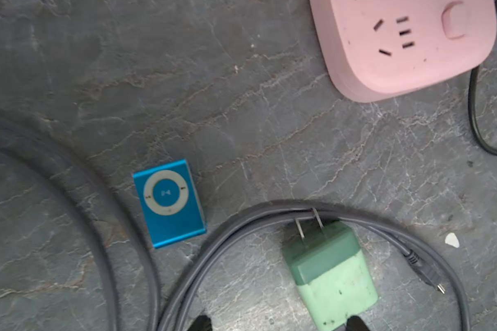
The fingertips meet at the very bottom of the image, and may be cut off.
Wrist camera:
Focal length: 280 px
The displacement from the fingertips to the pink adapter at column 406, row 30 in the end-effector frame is 0.070 m right, 0.086 m up and 0.101 m forward.
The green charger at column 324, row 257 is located 0.059 m from the end effector's fingertips.
